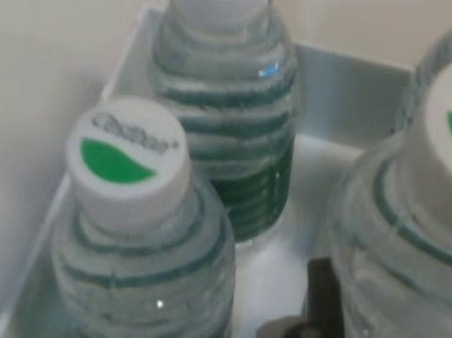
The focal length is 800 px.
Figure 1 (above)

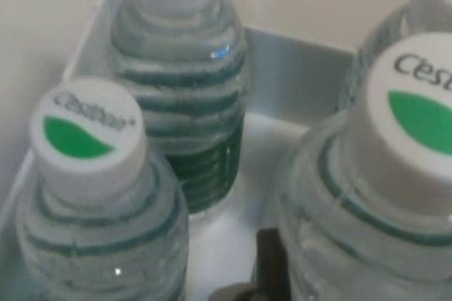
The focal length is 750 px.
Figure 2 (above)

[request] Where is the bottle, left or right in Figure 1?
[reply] left
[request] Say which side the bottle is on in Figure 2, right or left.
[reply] left
